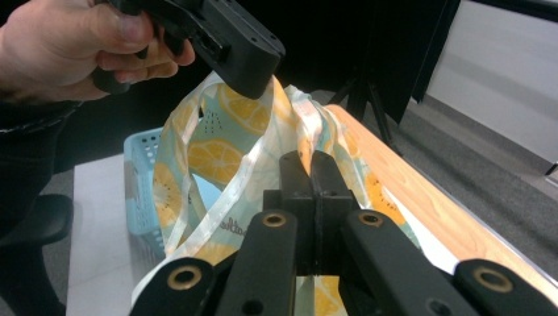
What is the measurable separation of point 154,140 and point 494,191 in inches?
57.36

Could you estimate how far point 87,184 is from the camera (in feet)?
1.679

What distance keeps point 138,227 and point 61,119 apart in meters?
0.170

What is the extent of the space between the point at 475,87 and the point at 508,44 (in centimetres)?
25.1

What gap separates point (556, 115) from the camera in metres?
1.258

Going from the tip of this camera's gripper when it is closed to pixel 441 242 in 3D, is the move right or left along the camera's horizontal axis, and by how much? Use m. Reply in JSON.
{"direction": "right", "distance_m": 0.232}

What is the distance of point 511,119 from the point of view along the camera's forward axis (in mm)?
1418

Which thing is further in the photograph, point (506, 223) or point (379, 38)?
point (379, 38)

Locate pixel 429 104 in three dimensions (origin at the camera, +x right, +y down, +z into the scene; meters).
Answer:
(0.957, -0.335, 1.804)

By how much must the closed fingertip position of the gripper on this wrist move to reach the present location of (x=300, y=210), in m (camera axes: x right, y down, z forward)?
(-0.003, 0.008, -0.033)

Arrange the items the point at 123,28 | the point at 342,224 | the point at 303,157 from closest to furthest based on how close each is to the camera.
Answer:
the point at 342,224 → the point at 303,157 → the point at 123,28

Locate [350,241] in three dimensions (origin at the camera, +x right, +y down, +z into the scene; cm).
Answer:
(1.7, 2.0, 6.7)

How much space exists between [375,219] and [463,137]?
183.2 cm

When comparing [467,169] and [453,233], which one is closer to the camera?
[453,233]

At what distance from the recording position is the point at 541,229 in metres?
1.150

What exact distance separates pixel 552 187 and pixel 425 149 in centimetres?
54.9

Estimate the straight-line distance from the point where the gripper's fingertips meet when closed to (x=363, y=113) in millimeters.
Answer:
1780

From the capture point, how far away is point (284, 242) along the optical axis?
6.2 cm

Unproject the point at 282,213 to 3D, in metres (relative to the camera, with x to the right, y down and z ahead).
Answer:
(0.001, 0.014, 0.072)

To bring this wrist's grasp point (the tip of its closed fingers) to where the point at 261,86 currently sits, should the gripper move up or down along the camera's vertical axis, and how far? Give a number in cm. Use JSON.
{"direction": "up", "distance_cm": 3.6}

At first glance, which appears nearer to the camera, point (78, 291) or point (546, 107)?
point (78, 291)

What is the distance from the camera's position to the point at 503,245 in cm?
43.6

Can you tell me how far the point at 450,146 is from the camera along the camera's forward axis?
153.2 cm

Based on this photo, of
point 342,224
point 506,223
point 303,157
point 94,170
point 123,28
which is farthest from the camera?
point 506,223

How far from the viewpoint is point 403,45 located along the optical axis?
132.1 centimetres

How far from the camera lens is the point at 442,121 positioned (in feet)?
5.566

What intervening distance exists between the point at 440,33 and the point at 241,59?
6.099ft
